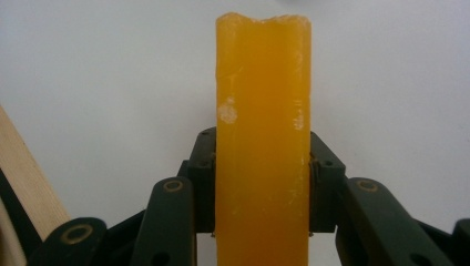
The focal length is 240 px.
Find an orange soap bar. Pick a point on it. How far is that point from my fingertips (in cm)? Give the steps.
Where the fingertips would meet: at (253, 146), depth ≈ 11.2 cm
Orange soap bar: at (263, 47), depth ≈ 7.7 cm
Ahead = object depth − fingertip depth = 7.7 − 11.2 = -3.5 cm
Right of the fingertips ≈ 0.0 cm
Down from the fingertips ≈ -3.4 cm
Total distance = √(ahead² + right² + down²) = √((-3.5)² + 0.0² + (-3.4)²) = 4.9 cm
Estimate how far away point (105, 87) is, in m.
0.192
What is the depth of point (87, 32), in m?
0.205
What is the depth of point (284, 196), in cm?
7.8
